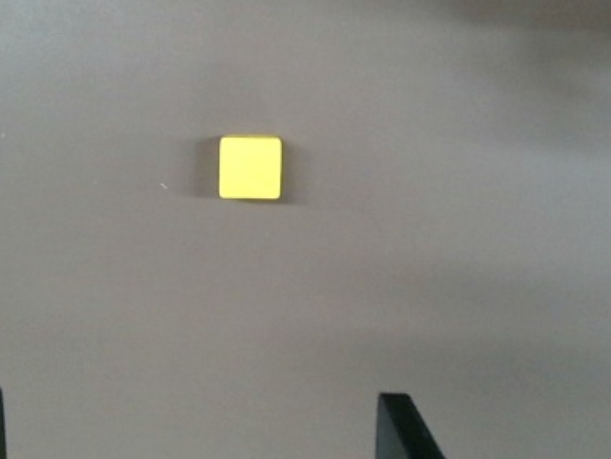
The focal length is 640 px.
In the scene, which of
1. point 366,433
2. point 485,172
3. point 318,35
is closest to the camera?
point 318,35

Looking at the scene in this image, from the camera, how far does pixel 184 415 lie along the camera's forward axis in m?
0.600

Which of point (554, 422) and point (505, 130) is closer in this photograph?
point (505, 130)

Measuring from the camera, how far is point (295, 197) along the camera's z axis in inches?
22.43

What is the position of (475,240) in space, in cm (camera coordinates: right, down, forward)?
(15.1, 0.8, 59.2)

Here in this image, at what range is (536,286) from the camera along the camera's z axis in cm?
60.5

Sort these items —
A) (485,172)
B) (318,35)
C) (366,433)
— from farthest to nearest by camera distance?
(366,433), (485,172), (318,35)

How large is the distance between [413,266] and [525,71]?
0.648 feet

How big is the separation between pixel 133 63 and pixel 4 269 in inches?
8.76

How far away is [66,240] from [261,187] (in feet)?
0.622

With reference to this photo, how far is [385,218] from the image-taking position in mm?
581

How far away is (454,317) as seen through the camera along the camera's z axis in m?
0.604

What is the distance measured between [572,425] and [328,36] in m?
0.426

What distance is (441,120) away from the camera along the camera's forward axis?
56.8cm

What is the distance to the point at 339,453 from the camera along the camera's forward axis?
0.620 meters

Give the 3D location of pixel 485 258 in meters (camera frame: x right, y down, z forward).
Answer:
(0.161, 0.025, 0.596)

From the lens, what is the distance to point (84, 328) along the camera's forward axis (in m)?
0.575

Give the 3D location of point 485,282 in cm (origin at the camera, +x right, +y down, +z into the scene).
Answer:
(16.2, 4.7, 60.0)

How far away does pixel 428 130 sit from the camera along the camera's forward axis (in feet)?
1.865

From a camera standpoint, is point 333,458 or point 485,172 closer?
point 485,172

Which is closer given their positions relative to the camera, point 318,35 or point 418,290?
point 318,35

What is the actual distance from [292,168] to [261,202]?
0.041 meters

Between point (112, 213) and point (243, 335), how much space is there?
0.535 feet
